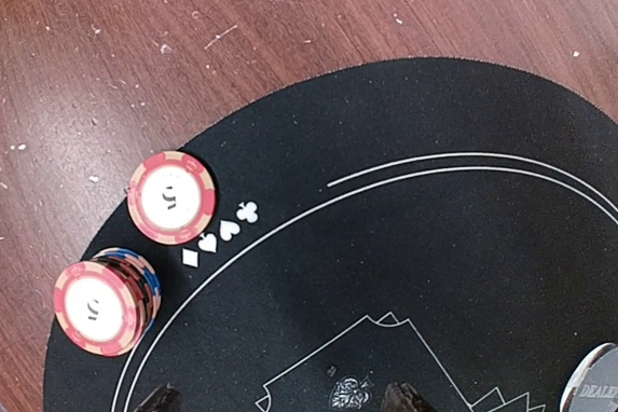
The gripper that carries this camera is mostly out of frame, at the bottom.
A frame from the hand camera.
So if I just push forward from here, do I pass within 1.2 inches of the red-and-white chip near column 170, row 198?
no
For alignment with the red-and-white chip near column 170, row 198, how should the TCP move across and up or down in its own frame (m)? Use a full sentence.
Aligning the claw with the red-and-white chip near column 170, row 198 in gripper coordinates takes 0.047 meters to the left and 0.031 meters up.
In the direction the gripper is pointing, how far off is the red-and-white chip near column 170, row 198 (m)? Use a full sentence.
Ignoring sideways offset, the red-and-white chip near column 170, row 198 is ahead of the fingertips along the gripper's axis by 0.078 meters.
